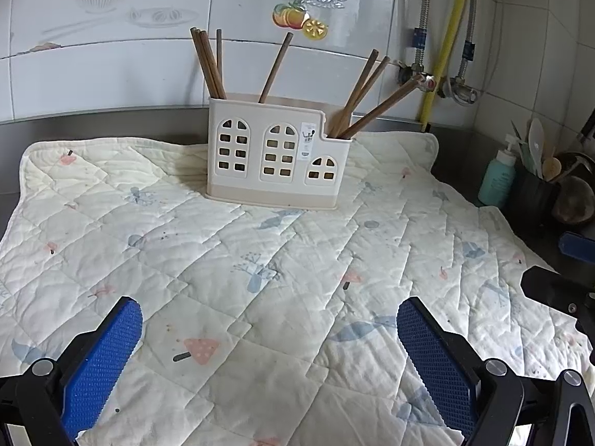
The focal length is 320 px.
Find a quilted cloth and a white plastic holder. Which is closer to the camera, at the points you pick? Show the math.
Quilted cloth: at (270, 408), depth ~ 19.2 cm
White plastic holder: at (273, 154), depth ~ 41.3 cm
Comparison: 19.2 < 41.3
Closer: quilted cloth
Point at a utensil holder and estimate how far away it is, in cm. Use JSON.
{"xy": [530, 199], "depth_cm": 47.0}
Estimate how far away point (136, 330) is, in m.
0.106
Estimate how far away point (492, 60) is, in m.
0.573
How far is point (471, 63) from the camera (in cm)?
57.4
